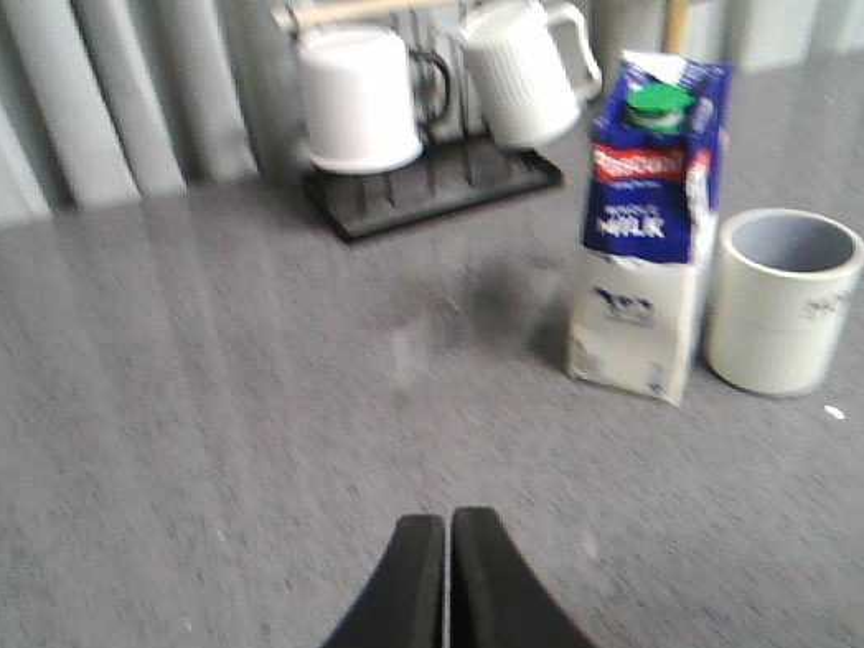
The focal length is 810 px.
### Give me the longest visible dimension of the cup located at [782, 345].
12.1 cm

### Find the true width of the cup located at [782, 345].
8.2 cm

